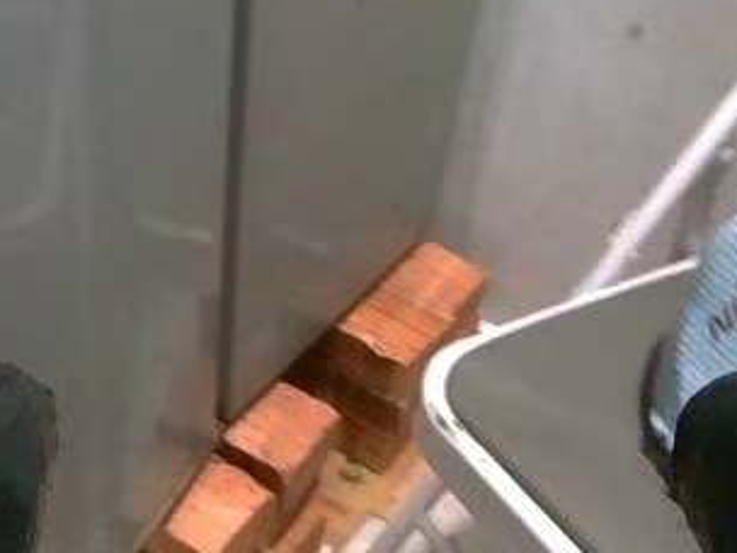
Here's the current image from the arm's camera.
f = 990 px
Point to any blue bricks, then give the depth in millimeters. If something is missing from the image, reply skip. skip
Pick the farther one: the bricks near (241, 505) or the spot at pixel (512, 294). Use a full sentence. If something is missing from the image, reply skip. Of the bricks near (241, 505) and the spot at pixel (512, 294), the more distant from the viewpoint is the spot at pixel (512, 294).
